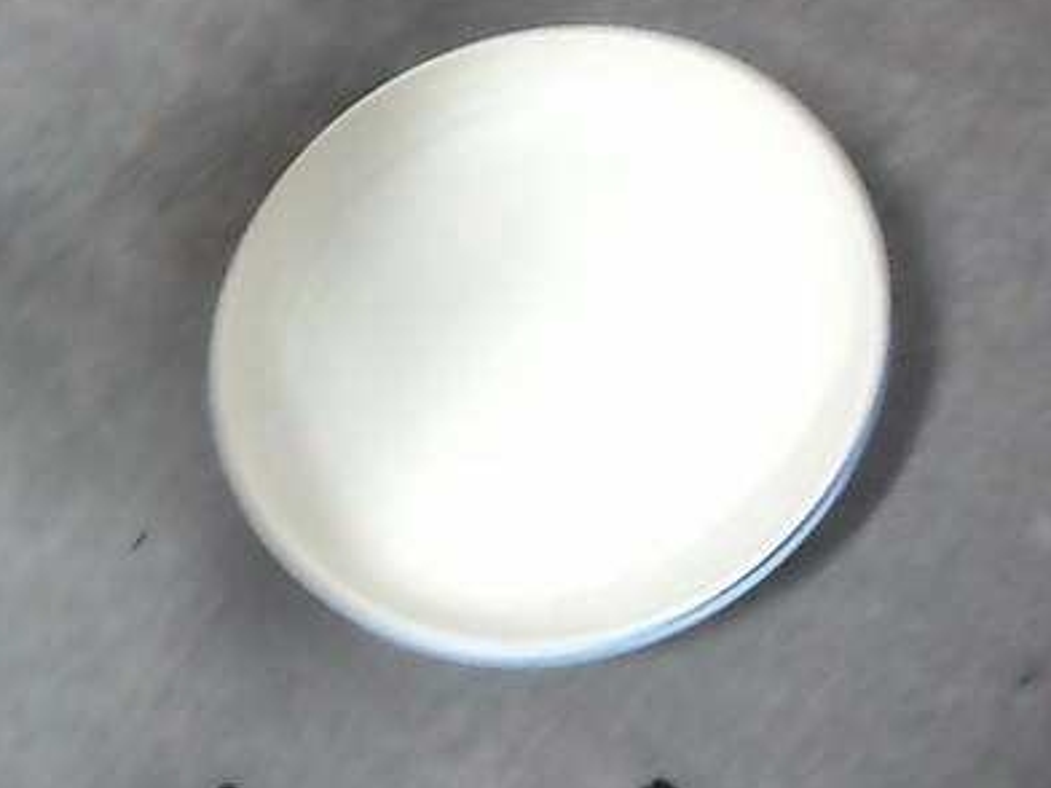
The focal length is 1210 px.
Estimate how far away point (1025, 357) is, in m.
0.347
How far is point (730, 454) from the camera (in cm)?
35.4
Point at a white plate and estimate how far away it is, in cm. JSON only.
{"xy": [550, 331], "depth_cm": 38.7}
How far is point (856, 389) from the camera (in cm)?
33.2
